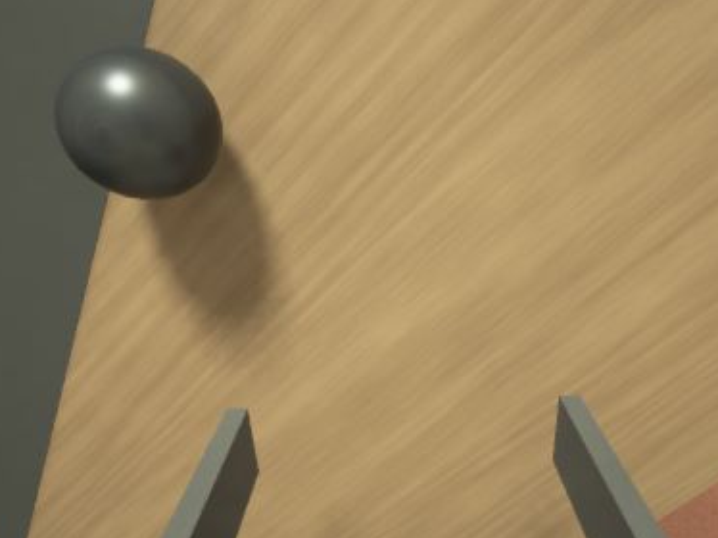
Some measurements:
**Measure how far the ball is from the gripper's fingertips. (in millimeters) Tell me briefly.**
My estimate: 80 mm.

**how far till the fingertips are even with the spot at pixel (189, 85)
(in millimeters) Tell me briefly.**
It's 20 mm.

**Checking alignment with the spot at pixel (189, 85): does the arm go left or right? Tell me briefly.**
Easy: left.

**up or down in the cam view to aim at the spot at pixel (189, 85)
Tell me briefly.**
Go up.

